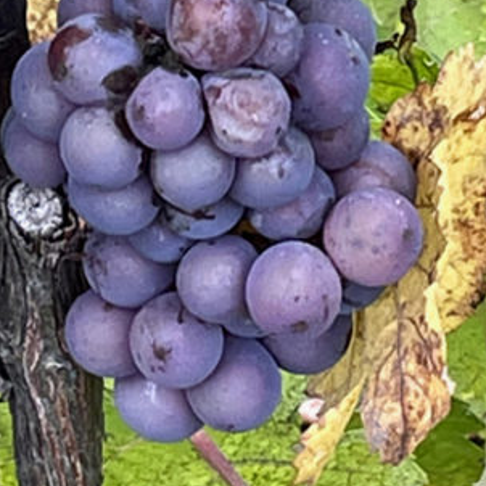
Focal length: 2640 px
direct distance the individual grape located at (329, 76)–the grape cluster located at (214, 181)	1.0 inches
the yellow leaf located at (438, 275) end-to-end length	3.0 inches
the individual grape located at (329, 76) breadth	0.7 inches
